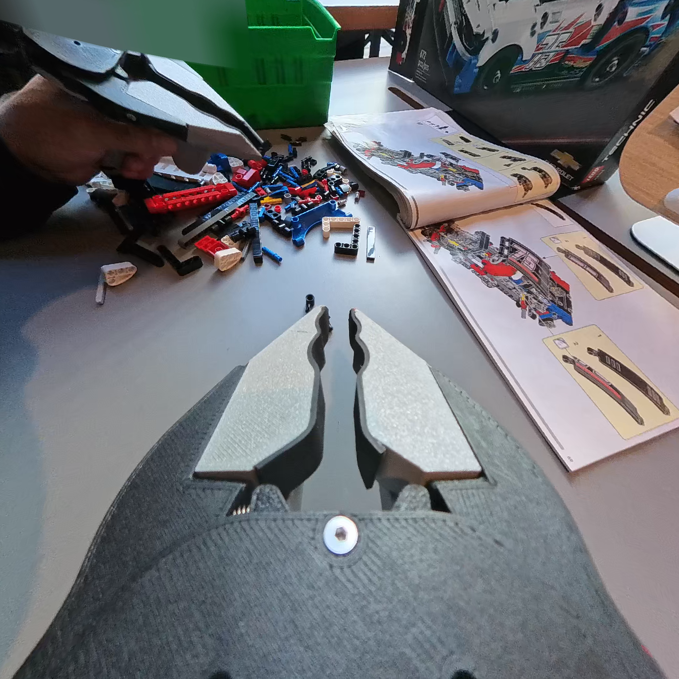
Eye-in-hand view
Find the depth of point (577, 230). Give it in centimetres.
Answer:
31.1
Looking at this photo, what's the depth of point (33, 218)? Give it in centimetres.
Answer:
27.1
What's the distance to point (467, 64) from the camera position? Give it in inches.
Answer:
17.1
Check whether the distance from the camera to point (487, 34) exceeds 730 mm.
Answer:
No
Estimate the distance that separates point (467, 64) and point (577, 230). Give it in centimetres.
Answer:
32.9
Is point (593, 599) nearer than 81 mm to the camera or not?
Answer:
Yes
